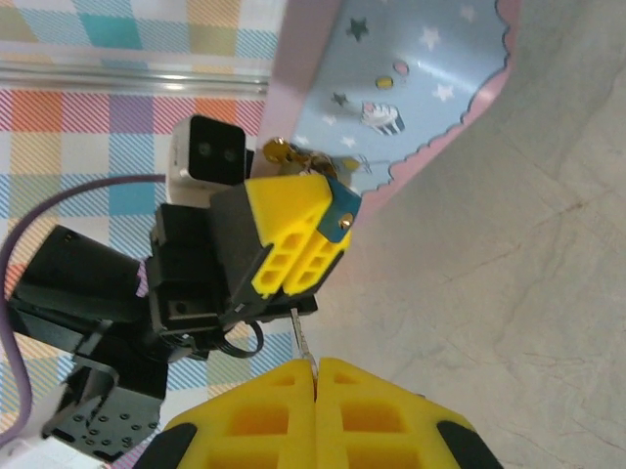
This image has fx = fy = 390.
Need depth of the padlock at pixel 278,150 from the camera. Roughly is fine. Tell me briefly.

7 inches from the camera.

camera to point 371,17 distance pls
Roughly is fine. Tell me briefly.

Approximately 5 inches.

Now determine: point 245,237 or point 384,338, which is farther from the camera? Tell me briefly.

That's point 384,338.

the depth at point 406,312? Roughly is fine. Tell me briefly.

Roughly 12 inches from the viewpoint.

From the viewpoint of this shot, is point 263,214 under 16 inches away? True or false?

True.

Checking: how far is point 403,116 from my camera right now? Roughly is fine. Tell me briefly.

It's 6 inches away.

How far would I have to move to get from point 245,237 to the padlock at pixel 278,150 in a straight line? Roughly is fine. Tell me briefly.

roughly 2 inches

